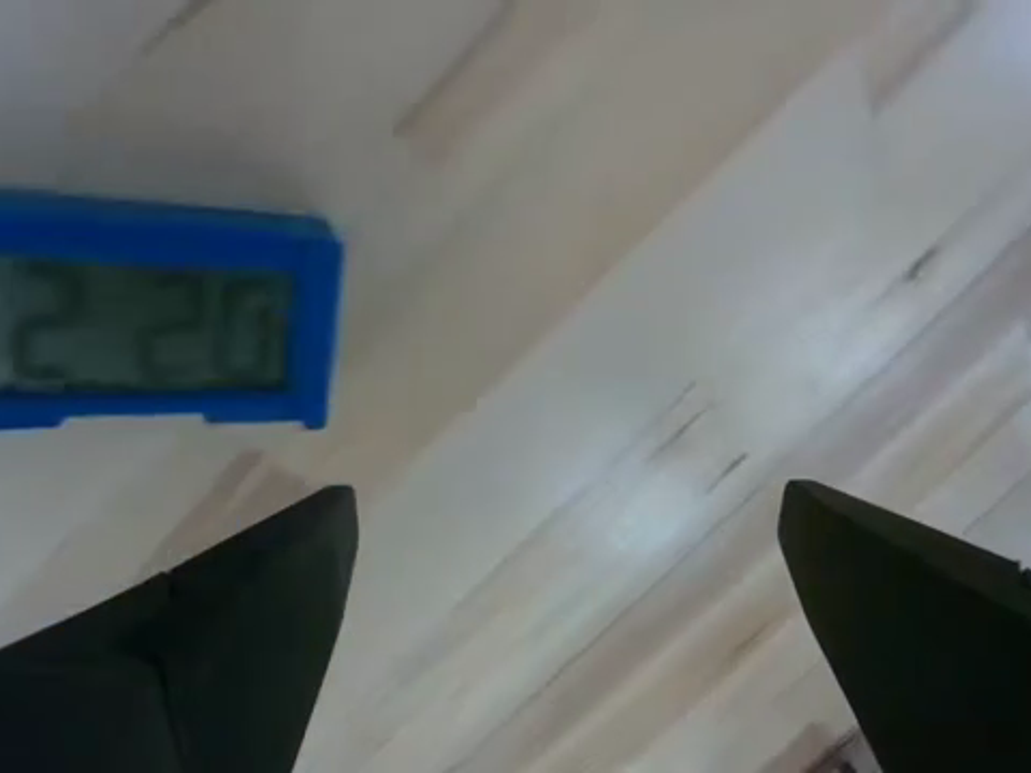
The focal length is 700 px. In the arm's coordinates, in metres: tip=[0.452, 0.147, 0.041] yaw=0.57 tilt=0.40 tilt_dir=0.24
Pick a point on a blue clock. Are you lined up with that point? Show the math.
Blue clock: at (95, 316)
Where the gripper would land: (474, 380)
Gap right in the picture ≈ -0.064 m
Gap up in the picture ≈ 0.030 m
Picture right, in the arm's axes = (cos(yaw), sin(yaw)) = (cos(0.57), sin(0.57)) = (0.842, 0.540)
Picture up, in the arm's axes = (-sin(yaw), cos(yaw)) = (-0.540, 0.842)
Move = gap right × picture right + gap up × picture up = -0.064 × (0.842, 0.540) + 0.030 × (-0.540, 0.842) = (-0.070, -0.009) m
Goal = tip + move = (0.452, 0.147) + (-0.070, -0.009) = (0.382, 0.138) m
Length of the move = √((-0.070)² + (-0.009)²) = 0.071 m
Lined up (within 0.02 m)? 0.071 ≥ 0.02, so no
